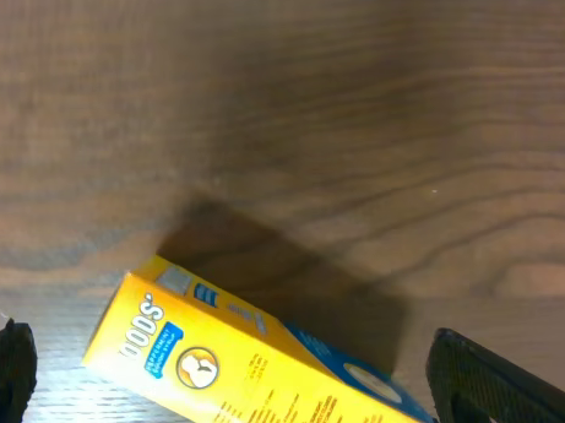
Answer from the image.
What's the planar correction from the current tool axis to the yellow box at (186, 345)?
Left by 1.7 centimeters, then down by 3.7 centimeters.

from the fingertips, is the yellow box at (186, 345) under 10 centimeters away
Yes.

